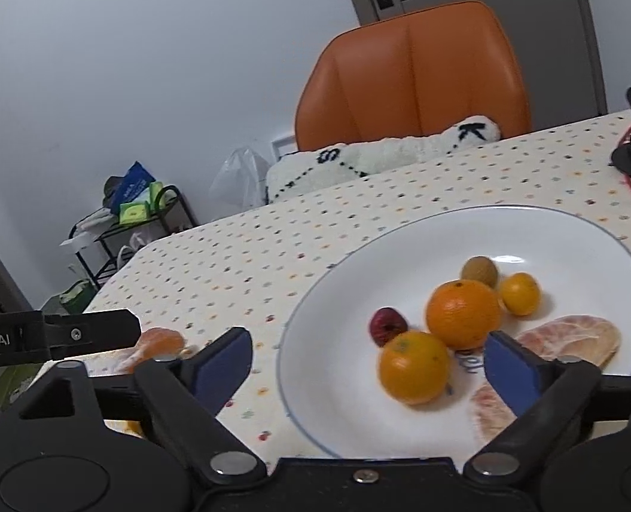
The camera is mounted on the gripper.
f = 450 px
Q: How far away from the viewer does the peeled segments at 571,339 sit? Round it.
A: ~0.2 meters
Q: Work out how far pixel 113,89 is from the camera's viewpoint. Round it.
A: ~1.8 meters
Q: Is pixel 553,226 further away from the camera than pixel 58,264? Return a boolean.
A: false
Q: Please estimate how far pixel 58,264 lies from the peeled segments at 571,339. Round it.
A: ~2.8 meters
